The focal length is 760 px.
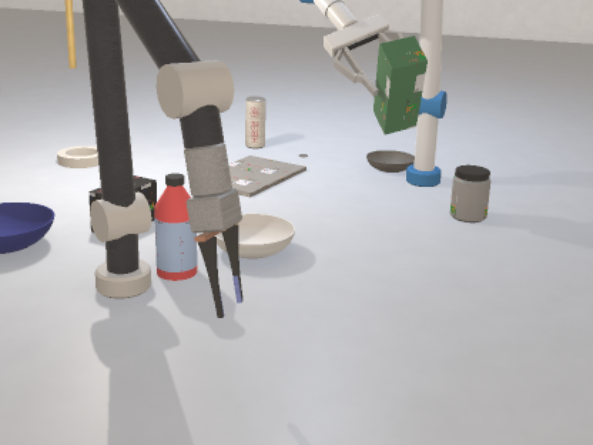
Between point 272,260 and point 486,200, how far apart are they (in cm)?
48.3

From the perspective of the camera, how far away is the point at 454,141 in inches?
84.93

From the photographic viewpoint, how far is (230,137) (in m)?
2.133

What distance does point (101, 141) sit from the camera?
114.6 centimetres

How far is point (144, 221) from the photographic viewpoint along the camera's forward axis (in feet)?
3.916

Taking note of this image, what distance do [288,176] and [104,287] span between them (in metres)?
0.683

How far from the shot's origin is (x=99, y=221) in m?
1.181

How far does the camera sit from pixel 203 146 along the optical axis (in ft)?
3.022

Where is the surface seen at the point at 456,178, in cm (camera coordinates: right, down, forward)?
(33.0, -9.0, 153.8)

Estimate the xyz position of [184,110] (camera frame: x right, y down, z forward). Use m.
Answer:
(-0.132, -0.134, 0.902)

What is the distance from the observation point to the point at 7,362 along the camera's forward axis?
3.393ft

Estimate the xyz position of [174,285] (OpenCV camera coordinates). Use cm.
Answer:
(-19.7, 10.2, 125.4)

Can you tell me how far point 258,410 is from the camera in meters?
0.942

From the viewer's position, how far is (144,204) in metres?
1.194
